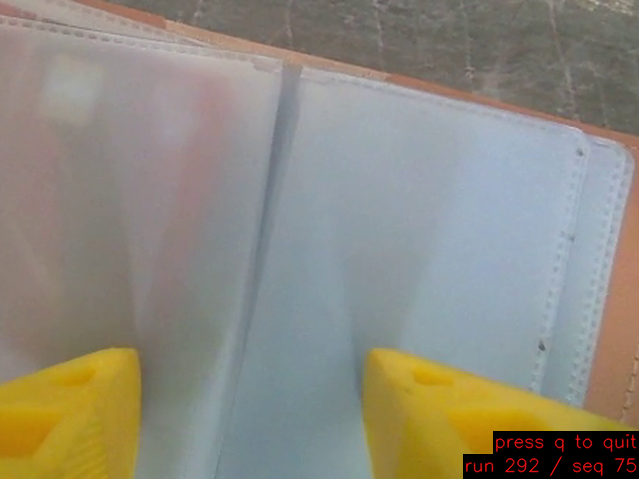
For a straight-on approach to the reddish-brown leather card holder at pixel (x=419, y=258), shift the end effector 0.03m to the right and 0.02m up.
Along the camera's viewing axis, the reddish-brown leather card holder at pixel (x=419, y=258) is 0.09m out.
